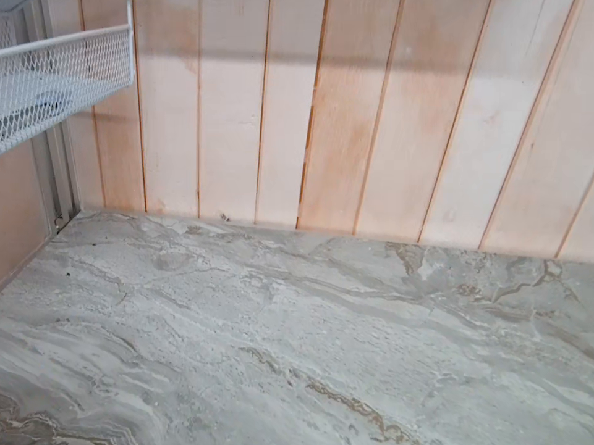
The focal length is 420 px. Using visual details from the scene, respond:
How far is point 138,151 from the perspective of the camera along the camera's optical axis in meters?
0.465

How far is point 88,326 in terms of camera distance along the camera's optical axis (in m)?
0.286

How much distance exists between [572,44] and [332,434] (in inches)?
14.88

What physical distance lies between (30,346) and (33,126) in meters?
0.145

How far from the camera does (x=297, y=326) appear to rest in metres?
0.320

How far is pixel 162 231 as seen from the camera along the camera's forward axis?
416mm

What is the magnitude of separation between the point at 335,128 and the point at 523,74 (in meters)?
0.165

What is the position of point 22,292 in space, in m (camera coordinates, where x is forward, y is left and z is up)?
(0.307, 0.229, -0.054)

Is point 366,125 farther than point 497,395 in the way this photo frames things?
Yes

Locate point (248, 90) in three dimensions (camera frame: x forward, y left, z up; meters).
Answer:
(0.442, 0.054, 0.125)

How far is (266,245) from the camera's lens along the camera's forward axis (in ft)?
1.368

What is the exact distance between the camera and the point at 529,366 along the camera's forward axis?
0.319 metres

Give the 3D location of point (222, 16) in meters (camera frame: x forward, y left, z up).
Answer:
(0.416, 0.076, 0.183)

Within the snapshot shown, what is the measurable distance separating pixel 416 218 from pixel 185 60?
29.2 cm

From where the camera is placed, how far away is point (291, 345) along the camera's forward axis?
0.301 metres

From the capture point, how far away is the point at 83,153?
0.466m

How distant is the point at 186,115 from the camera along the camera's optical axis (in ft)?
1.477

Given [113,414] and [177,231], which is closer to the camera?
[113,414]

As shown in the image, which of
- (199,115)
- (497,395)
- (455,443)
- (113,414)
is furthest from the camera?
(199,115)

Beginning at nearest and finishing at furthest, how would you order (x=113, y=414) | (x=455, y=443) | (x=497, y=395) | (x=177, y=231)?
(x=113, y=414) < (x=455, y=443) < (x=497, y=395) < (x=177, y=231)

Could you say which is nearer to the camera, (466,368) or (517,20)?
(466,368)

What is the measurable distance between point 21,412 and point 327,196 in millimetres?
358

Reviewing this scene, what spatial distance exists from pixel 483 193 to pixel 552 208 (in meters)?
0.068
